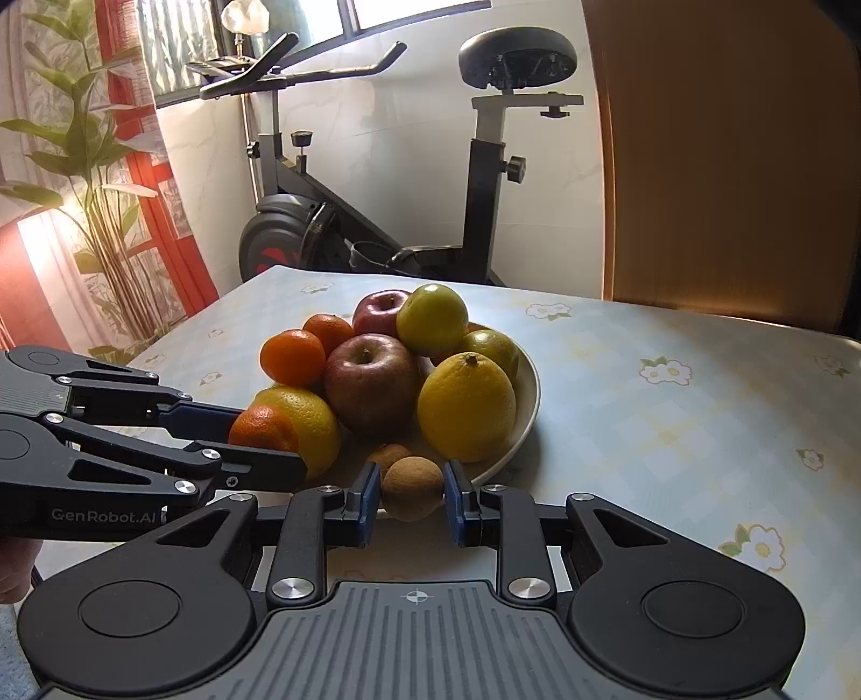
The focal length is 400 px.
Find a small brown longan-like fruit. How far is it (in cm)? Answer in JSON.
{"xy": [414, 480], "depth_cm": 13.8}
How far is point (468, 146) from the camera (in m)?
0.922
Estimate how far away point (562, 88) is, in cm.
70.0
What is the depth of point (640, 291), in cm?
38.5
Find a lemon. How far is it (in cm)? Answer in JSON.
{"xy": [467, 404], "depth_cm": 20.3}
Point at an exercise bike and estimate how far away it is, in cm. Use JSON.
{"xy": [303, 227], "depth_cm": 95.8}
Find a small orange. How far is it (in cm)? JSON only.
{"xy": [291, 356], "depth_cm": 23.9}
